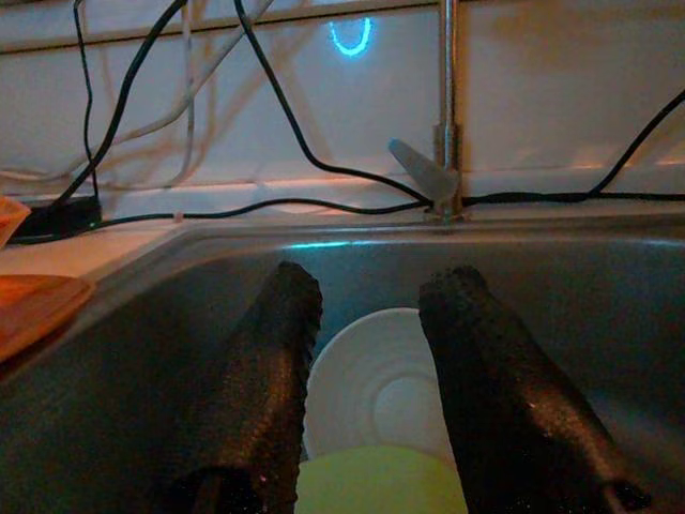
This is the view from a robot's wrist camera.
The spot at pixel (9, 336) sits 213 mm from the camera.
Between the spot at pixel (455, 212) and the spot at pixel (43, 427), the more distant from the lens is the spot at pixel (455, 212).
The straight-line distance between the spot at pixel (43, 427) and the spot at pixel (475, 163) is 416 mm.
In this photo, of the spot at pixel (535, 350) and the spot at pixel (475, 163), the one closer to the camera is the spot at pixel (535, 350).
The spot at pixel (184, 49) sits 432 mm from the camera.
